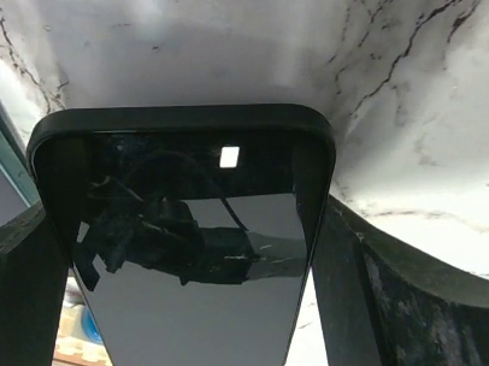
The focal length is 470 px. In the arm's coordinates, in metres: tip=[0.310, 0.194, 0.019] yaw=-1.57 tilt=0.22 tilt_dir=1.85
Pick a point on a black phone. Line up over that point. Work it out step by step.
Black phone: at (183, 210)
Spot straight below the gripper: (193, 202)
Offset right in the image ≈ 0.000 m
Offset up in the image ≈ 0.015 m
Image right, in the arm's axes = (cos(yaw), sin(yaw)) = (cos(-1.57), sin(-1.57)) = (0.001, -1.000)
Image up, in the arm's axes = (-sin(yaw), cos(yaw)) = (1.000, 0.001)
Move = offset right * image right + offset up * image up = 0.000 * (0.001, -1.000) + 0.015 * (1.000, 0.001) = (0.015, 0.000) m
Goal = tip + move = (0.310, 0.194) + (0.015, 0.000) = (0.325, 0.194) m
Length of the move = sqrt(0.015^2 + 0.000^2) = 0.015 m
Lined up to begin with (within 0.02 m)? 0.015 < 0.02, so yes
